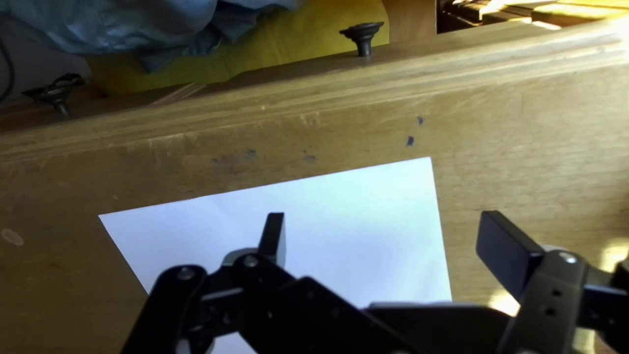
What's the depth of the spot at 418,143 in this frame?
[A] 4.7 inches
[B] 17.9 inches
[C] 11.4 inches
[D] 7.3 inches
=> [D]
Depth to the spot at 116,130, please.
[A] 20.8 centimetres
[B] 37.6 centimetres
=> [A]
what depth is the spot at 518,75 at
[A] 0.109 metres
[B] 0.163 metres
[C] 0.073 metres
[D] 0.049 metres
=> [B]
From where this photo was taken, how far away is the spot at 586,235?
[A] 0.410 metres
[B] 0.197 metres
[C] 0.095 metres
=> [B]
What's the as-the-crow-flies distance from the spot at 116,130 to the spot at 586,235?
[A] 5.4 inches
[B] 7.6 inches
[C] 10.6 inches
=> [C]
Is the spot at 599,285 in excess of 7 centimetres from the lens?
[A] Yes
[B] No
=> [A]
